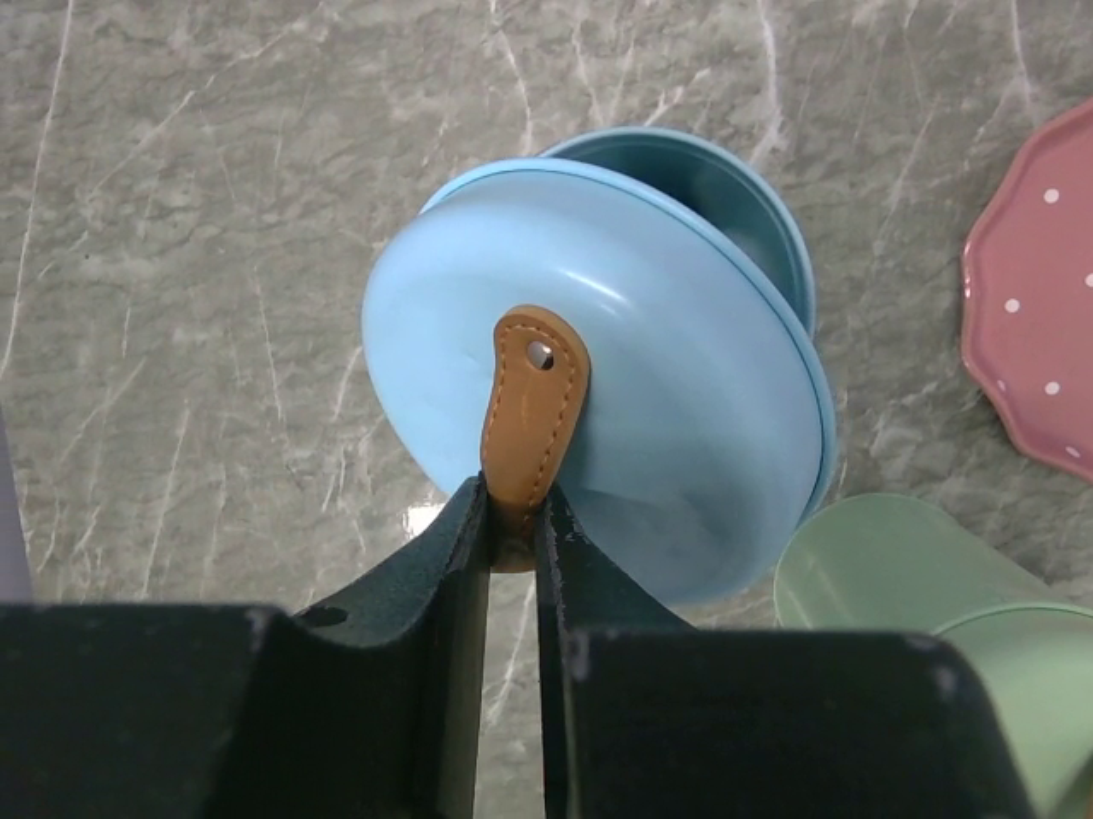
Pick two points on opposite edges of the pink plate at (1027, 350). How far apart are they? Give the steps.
Real size ≈ 14.0 cm
Edge pixels: (1027, 142), (1027, 454)
Size in pixels = 454 - 142 = 312 px
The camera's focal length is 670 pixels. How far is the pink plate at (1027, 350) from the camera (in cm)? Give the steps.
Depth = focal length × real size / size in pixels = 670 × 14.0 / 312 = 30.1 cm
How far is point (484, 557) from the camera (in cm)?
10.6
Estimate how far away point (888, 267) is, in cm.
32.9
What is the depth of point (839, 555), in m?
0.295
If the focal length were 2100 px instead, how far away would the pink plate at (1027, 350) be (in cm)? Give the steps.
Depth = focal length × real size / size in pixels = 2100 × 14.0 / 312 = 94.2 cm
